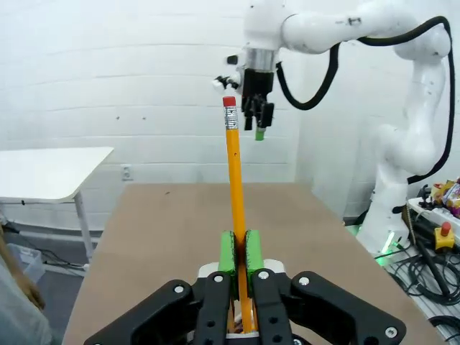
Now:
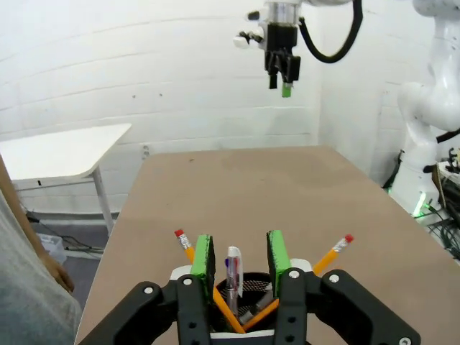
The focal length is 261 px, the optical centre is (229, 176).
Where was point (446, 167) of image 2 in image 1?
[420, 203]
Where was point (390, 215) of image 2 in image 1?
[352, 256]
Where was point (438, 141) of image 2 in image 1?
[409, 183]
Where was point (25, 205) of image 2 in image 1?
[6, 215]
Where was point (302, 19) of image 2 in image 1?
[279, 64]
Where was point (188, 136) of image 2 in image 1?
[169, 161]
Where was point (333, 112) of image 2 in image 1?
[313, 144]
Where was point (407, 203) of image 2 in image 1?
[375, 241]
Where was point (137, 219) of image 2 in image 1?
[114, 251]
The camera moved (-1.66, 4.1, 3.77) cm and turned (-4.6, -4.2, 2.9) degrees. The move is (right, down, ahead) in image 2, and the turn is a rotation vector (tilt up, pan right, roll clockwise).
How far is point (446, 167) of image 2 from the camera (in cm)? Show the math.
In image 1: (420, 203)
Lens distortion: too large to triangulate
Estimated depth ≈ 83.0 cm
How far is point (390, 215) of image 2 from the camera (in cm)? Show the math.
In image 1: (352, 256)
Lens distortion: too large to triangulate
Estimated depth ≈ 45.9 cm
